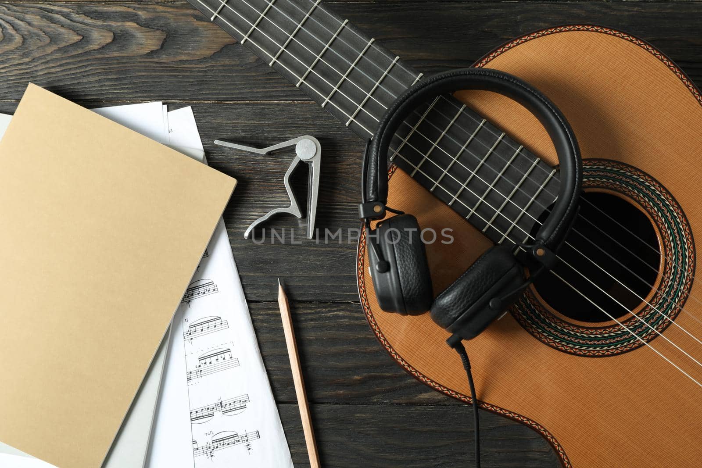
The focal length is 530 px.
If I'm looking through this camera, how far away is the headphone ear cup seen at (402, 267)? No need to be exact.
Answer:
~33 cm
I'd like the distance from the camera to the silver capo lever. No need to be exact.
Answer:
~42 cm
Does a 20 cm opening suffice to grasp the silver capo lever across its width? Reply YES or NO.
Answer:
YES
